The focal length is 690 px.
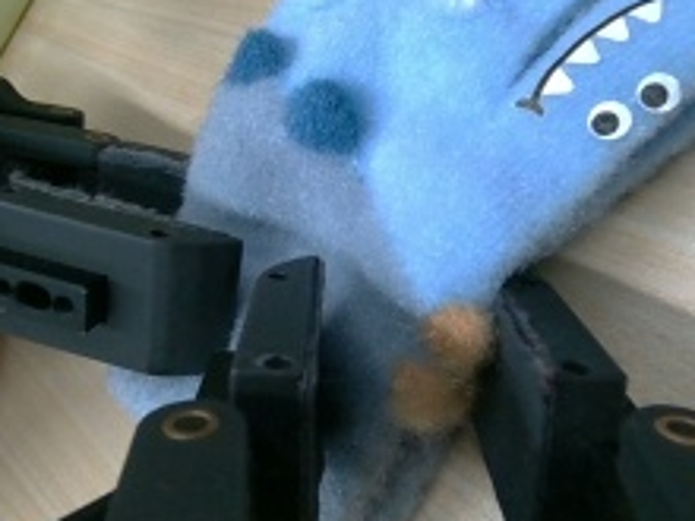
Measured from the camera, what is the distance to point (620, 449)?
0.07 metres

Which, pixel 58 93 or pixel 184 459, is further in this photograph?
pixel 58 93

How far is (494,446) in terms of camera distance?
8.5 cm

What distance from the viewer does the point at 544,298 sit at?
88mm

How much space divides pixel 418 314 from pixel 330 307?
0.051 ft

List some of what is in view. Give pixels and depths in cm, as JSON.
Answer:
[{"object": "glove", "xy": [481, 124], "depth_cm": 10.8}]

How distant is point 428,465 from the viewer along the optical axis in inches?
4.32

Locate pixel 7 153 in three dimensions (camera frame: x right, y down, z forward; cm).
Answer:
(-7.3, -2.3, 14.5)

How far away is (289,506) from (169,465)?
0.02 meters

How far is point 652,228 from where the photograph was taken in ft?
0.35

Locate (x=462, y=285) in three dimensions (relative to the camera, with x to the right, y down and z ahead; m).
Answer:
(0.017, 0.004, 0.103)

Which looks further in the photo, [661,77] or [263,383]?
[661,77]

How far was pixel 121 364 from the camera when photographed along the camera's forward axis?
0.11 metres

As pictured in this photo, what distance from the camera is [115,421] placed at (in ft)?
0.51

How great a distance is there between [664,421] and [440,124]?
0.06 m

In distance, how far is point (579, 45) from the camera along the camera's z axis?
0.10m

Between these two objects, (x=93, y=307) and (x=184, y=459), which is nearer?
(x=184, y=459)
